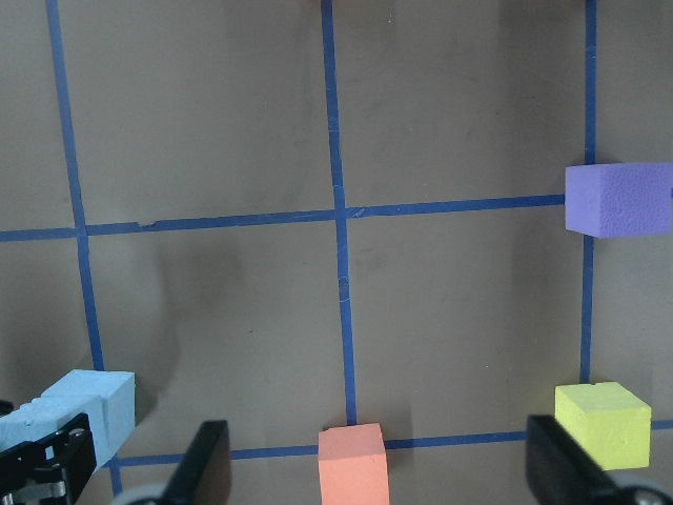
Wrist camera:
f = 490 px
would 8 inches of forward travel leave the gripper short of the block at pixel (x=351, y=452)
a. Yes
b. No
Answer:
a. Yes
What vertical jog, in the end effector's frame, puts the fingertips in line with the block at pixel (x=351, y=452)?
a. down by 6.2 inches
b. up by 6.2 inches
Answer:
a. down by 6.2 inches
